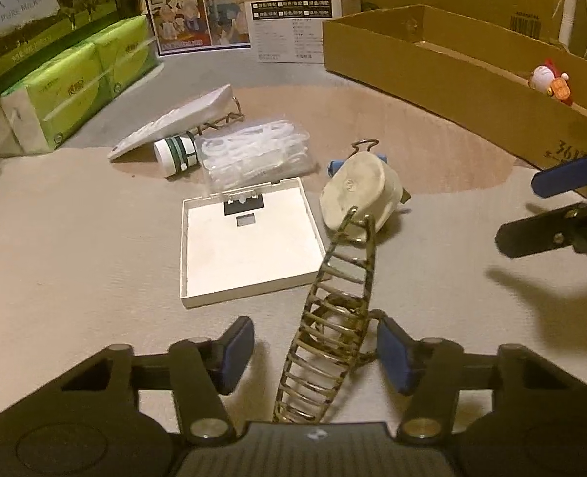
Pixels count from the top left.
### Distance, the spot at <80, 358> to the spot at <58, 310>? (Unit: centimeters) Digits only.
4.8

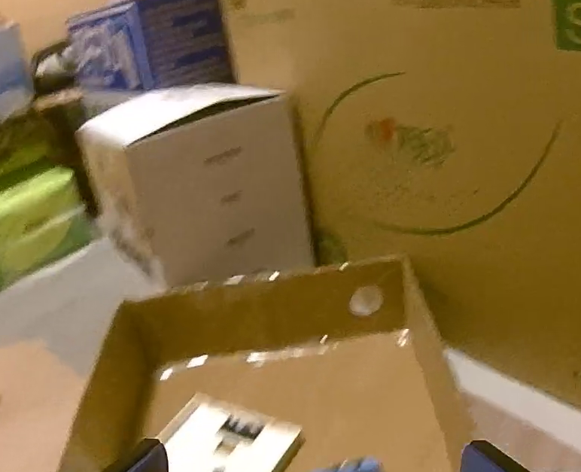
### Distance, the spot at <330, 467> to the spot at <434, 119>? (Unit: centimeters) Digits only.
21.9

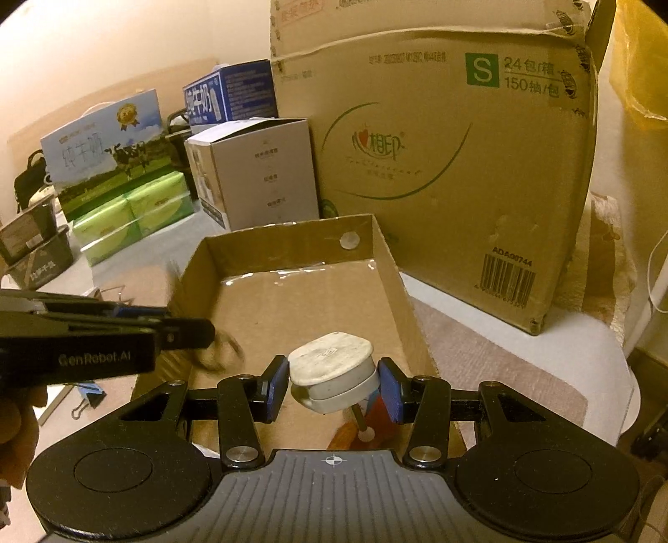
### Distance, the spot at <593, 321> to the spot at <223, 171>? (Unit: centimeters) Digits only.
46.1

